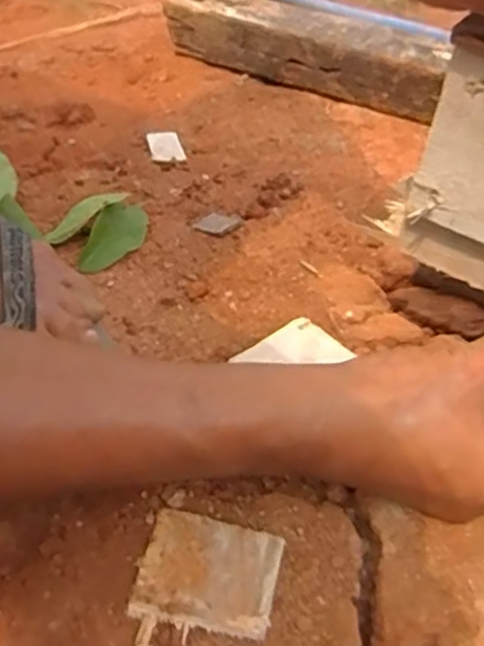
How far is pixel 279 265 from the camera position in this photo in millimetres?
473

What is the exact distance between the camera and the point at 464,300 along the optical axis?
1.503 feet

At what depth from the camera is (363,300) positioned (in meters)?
0.456

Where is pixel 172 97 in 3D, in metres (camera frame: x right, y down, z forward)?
(-0.066, -0.211, 0.672)

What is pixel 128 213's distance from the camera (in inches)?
20.40

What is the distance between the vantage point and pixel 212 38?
70.0cm

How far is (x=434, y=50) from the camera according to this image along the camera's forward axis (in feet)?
1.984

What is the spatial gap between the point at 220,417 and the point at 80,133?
42.2 centimetres

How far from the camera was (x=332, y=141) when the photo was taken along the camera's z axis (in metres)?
0.607

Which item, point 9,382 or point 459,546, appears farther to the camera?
point 459,546

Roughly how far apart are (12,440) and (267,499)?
14.5 cm

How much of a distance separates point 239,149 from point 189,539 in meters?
0.369

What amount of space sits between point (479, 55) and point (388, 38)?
37.0 centimetres

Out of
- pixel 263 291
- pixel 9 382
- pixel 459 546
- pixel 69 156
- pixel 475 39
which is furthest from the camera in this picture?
pixel 69 156

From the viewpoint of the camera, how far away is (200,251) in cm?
48.9

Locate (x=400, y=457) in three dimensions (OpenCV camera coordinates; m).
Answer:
(0.065, 0.055, 0.290)

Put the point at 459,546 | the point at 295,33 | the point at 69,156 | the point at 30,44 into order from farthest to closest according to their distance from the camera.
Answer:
the point at 30,44 → the point at 295,33 → the point at 69,156 → the point at 459,546

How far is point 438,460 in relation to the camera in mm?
290

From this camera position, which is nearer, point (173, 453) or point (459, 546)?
point (173, 453)

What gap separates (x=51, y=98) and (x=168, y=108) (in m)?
0.113

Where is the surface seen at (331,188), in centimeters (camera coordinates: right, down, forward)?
(6.8, -10.3, 54.8)

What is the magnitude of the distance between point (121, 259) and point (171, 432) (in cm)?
23.3

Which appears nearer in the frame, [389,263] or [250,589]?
[250,589]
